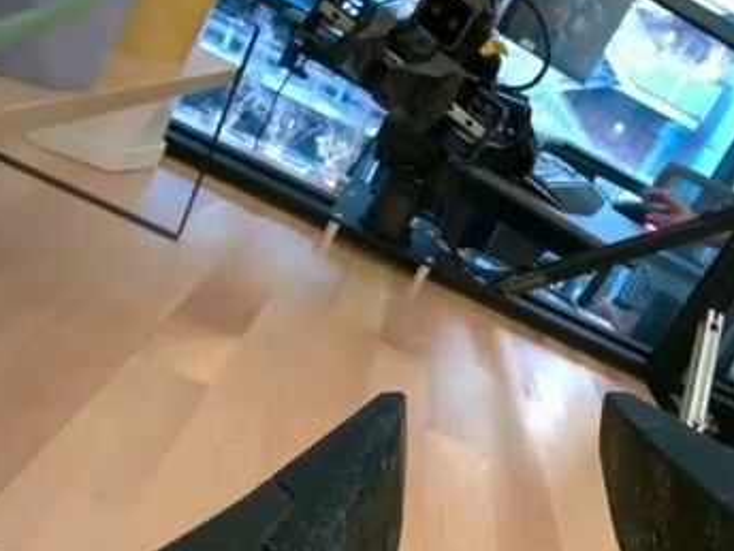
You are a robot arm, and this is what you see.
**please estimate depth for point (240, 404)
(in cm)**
Approximately 41.6 centimeters.

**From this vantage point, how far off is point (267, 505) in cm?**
Approximately 6.9 centimeters.

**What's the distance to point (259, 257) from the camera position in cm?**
Approximately 62.6 centimeters.

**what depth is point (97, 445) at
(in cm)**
Approximately 33.9 centimeters.

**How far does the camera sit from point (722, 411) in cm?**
Approximately 80.0 centimeters.

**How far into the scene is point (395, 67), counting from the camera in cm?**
Approximately 55.4 centimeters.

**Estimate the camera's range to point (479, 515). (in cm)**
Approximately 41.7 centimeters.

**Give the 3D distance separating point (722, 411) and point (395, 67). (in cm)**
Approximately 58.2 centimeters.

